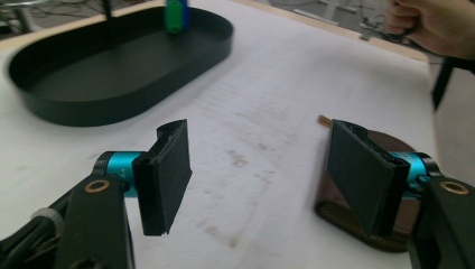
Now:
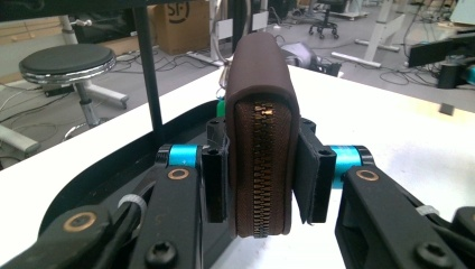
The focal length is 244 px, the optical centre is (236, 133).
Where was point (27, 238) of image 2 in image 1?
out of view
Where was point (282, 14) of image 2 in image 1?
out of view
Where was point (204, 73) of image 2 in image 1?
hidden
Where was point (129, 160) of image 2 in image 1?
[85, 45]
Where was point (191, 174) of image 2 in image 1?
on the gripper
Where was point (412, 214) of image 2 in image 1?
on the gripper
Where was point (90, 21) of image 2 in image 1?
out of view
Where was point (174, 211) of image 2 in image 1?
on the gripper
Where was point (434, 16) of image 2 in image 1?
out of view
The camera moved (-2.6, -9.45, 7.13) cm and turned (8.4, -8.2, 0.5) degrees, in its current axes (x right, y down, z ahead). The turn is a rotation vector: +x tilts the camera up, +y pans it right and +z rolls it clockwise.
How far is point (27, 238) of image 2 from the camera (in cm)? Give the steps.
Match in image 1: out of view, so can't triangulate
Estimated depth ≈ 21.4 cm
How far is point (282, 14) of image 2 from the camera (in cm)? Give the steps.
Match in image 1: out of view, so can't triangulate
Estimated depth ≈ 345.5 cm
